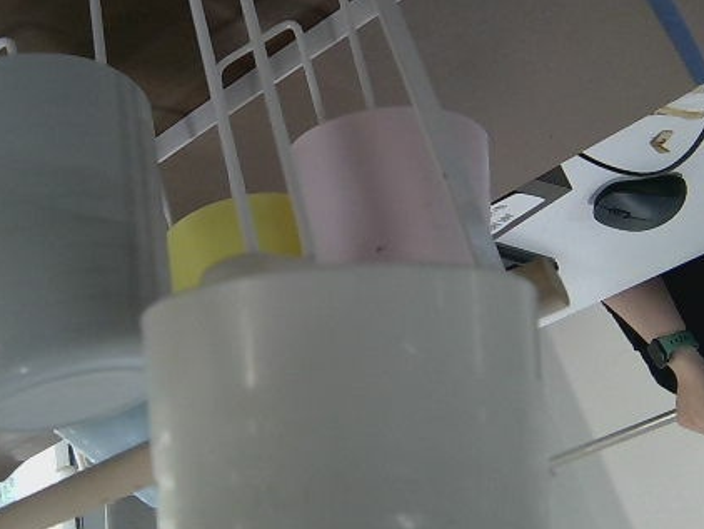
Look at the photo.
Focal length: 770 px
**Find the distance between point (663, 59) and the camera.**
Maybe 17.3 inches.

**Is the separation between point (284, 251) and the camera under 7.4 inches?**
no

**How far is point (534, 254) from me, looking through this camera?**
Around 36.8 inches.

